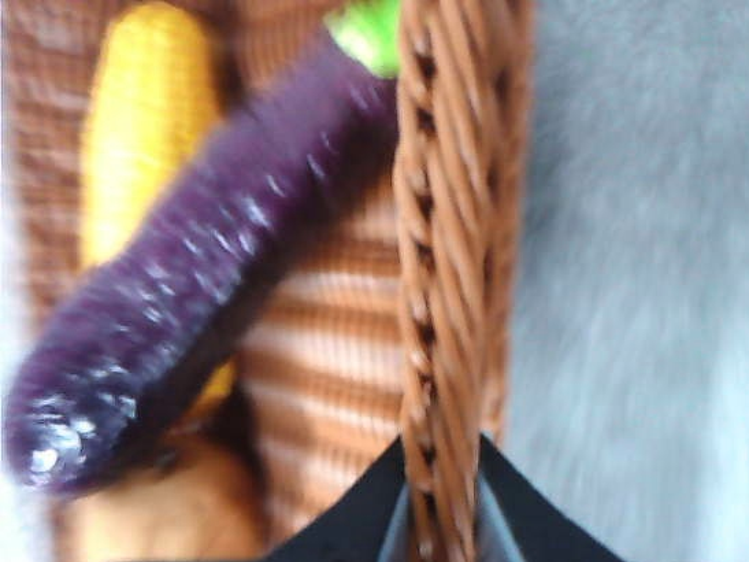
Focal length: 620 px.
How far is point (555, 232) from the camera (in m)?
0.180
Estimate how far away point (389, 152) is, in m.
0.165
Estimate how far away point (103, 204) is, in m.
0.190
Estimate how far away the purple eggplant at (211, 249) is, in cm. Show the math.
Actual span ≈ 13.2 cm
Endpoints: (22, 480), (362, 66)
Apparent span = √((362 − 22)² + (480 − 66)²) = 536 px
Distance from the camera = focal length × actual span / apparent span = 620 × 13.2 / 536 = 15.3 cm
